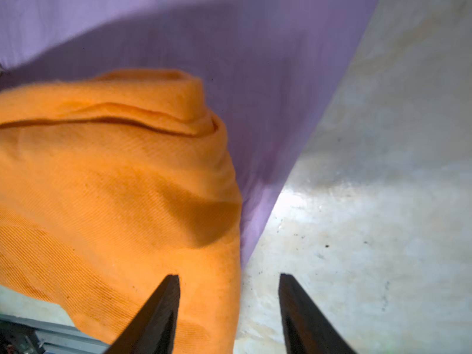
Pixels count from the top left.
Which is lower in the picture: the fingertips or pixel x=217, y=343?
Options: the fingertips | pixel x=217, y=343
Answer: pixel x=217, y=343
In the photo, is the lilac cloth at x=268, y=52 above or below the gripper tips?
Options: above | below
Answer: above
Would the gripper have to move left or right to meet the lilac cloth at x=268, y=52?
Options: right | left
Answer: right
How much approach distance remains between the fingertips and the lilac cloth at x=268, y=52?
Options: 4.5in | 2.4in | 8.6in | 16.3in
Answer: 2.4in
